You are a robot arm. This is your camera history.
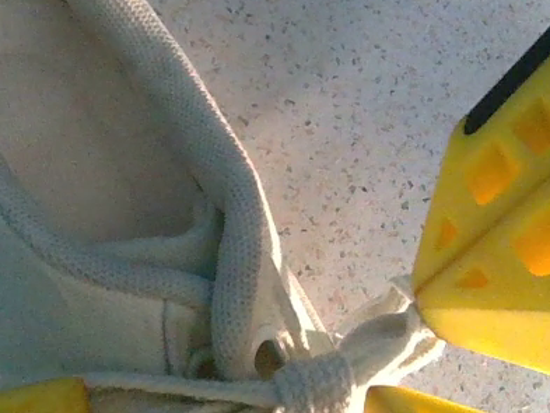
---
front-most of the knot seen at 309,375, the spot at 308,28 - The knot seen at 309,375
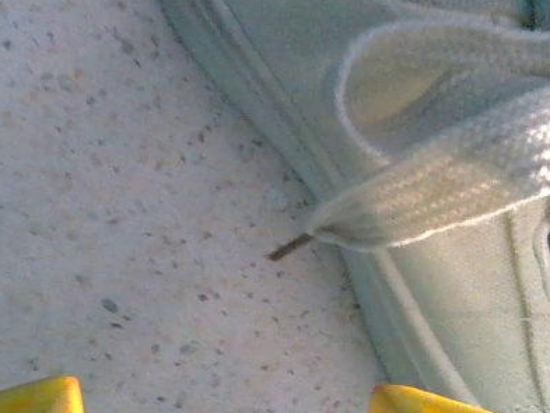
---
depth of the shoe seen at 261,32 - 0.14m
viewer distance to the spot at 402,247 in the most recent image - 0.14m
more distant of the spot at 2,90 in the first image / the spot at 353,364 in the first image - The spot at 2,90 in the first image
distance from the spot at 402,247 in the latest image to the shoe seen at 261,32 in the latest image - 0.06m
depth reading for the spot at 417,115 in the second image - 0.12m
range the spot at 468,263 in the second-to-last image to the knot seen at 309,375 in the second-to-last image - 0.04m
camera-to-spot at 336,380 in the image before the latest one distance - 0.10m
